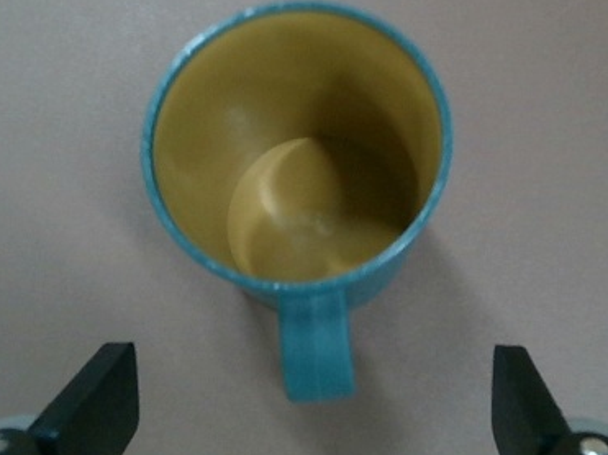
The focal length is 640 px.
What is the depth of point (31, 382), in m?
0.235
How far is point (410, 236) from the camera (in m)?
0.158
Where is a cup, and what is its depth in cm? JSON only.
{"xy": [295, 138], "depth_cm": 26.5}
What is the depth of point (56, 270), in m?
0.251
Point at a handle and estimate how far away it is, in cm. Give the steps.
Pixel: (313, 318)
Edges: (311, 293), (320, 400)
Size in pixels = √((320 - 311)² + (400 - 293)²) = 107 px
Real size ≈ 2.7 cm
Depth = focal length · real size / size in pixels = 640 · 2.7 / 107 = 16.1 cm
